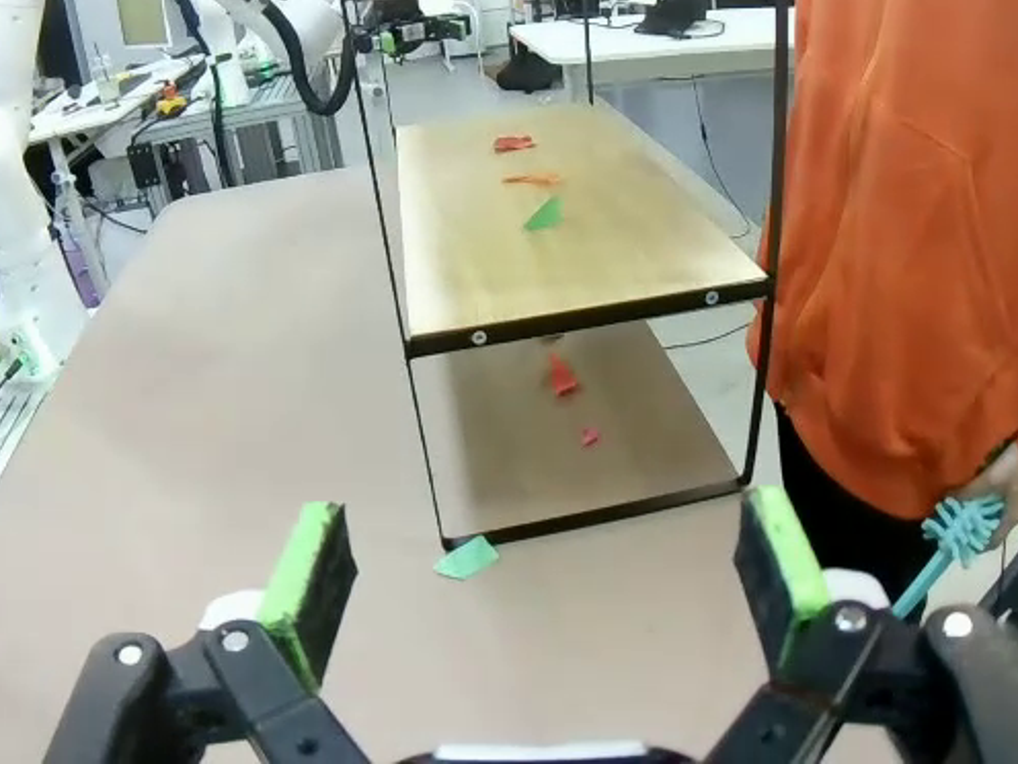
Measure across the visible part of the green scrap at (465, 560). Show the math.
Physical size ≈ 3.5 cm
Endpoints: (444, 575), (491, 545)
Size in pixels = sqrt((491 - 444)^2 + (575 - 545)^2) = 56 px
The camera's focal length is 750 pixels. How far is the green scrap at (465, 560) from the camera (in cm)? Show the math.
Depth = focal length * physical size / size in pixels = 750 * 3.5 / 56 = 46.9 cm
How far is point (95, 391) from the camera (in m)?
0.716
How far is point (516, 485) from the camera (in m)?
0.500
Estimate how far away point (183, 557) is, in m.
0.487
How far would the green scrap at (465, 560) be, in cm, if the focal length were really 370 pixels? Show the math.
Depth = focal length * physical size / size in pixels = 370 * 3.5 / 56 = 23.1 cm
